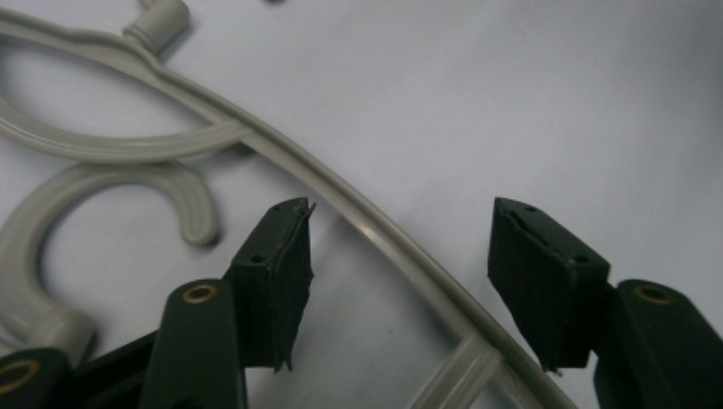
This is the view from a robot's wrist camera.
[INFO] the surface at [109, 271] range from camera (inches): 4.4
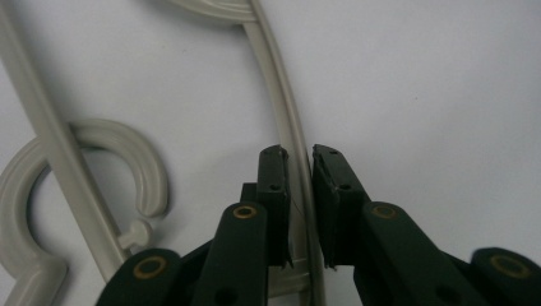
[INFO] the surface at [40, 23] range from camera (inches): 4.0
